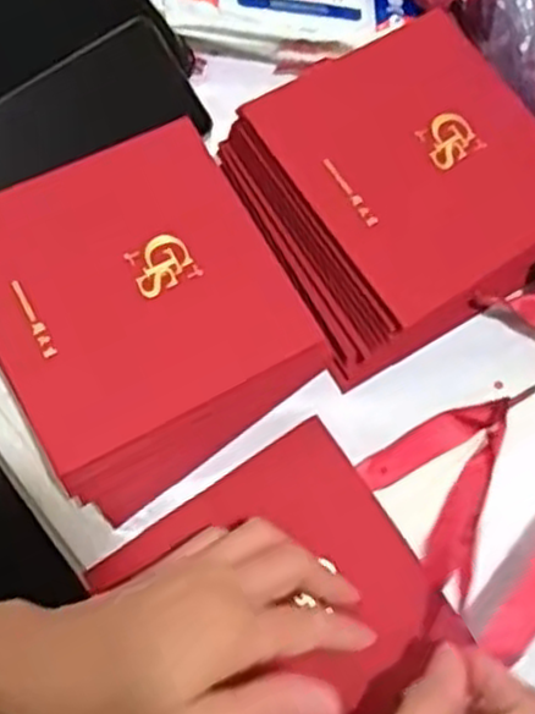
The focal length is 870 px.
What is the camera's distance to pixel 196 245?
425mm

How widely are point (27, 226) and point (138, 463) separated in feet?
0.417

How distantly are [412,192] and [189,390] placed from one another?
0.150 m

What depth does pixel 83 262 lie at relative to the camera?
0.412m

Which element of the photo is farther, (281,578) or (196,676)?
(281,578)

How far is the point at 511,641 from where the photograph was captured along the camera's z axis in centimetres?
40.3

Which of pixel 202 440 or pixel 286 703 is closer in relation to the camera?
pixel 286 703

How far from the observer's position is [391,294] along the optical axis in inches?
16.58

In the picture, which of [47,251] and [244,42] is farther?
[244,42]

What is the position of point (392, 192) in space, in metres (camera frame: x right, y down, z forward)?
(0.063, -0.084, 0.438)

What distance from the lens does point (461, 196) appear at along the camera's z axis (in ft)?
1.455

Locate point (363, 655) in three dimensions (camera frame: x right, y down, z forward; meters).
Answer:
(0.044, 0.138, 0.422)

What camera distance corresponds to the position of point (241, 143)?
454 millimetres

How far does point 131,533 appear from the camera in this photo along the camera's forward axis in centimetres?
43.2

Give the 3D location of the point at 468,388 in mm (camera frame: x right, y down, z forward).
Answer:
(108, 16, 477)

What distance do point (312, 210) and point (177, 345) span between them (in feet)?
0.310

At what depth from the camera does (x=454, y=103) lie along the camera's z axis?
45.5cm

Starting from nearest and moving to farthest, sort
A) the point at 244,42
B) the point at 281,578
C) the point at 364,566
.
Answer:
1. the point at 281,578
2. the point at 364,566
3. the point at 244,42

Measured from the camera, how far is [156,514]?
437 millimetres

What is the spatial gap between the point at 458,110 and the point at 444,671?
273 millimetres

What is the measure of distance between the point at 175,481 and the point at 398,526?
0.115 metres

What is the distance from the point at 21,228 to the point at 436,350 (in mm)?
230

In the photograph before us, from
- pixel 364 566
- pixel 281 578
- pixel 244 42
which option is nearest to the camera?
pixel 281 578
